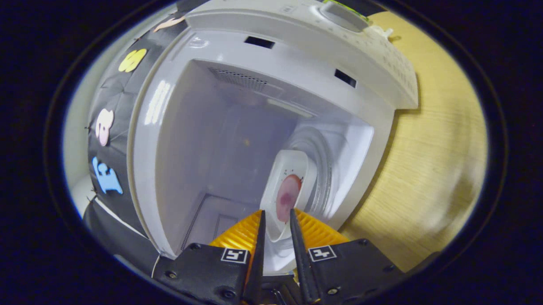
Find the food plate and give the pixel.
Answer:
(287, 191)

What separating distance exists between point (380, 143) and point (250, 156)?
1.231 ft

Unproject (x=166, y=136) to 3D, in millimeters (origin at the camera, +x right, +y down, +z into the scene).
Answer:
(-91, -16, 99)

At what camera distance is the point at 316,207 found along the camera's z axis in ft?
0.544

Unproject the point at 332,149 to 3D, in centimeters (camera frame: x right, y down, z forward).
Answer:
(7.9, -0.5, 17.4)

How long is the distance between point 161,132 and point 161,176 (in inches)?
1.99

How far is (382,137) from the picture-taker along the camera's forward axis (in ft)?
0.377

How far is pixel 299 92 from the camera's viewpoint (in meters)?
0.106

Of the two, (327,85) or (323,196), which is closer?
(327,85)

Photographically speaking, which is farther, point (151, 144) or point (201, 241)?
point (201, 241)

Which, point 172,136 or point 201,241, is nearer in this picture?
point 172,136

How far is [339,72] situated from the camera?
0.093 meters

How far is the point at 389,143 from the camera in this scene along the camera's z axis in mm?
130

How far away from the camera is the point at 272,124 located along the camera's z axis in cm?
43.3

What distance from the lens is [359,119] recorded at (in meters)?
0.109

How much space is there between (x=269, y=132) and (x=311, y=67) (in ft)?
1.153

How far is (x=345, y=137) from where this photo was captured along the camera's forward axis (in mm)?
153

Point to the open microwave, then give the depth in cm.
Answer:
[269, 80], 9.9 cm

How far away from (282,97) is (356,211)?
0.184m
